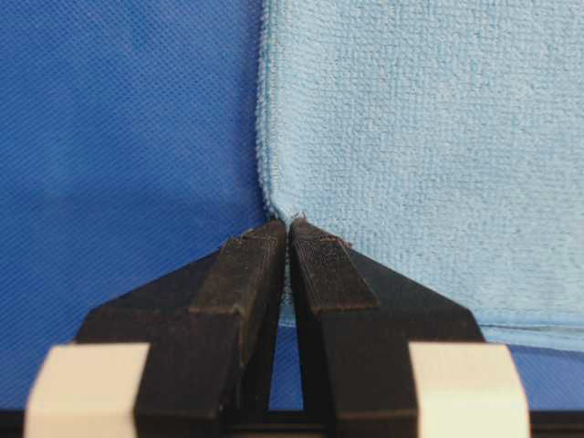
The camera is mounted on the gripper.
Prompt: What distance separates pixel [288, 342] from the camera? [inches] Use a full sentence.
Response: Pixel [288, 342] has a depth from the camera of 6.6 inches.

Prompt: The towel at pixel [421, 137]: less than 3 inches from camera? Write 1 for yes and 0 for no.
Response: 0

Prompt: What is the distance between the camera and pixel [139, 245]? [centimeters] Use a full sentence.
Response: The estimated depth of pixel [139, 245] from the camera is 15.1 centimeters.

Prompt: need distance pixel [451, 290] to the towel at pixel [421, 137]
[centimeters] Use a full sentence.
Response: The vector from pixel [451, 290] to the towel at pixel [421, 137] has a length of 4.5 centimeters.

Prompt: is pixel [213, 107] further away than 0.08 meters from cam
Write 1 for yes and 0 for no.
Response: 1

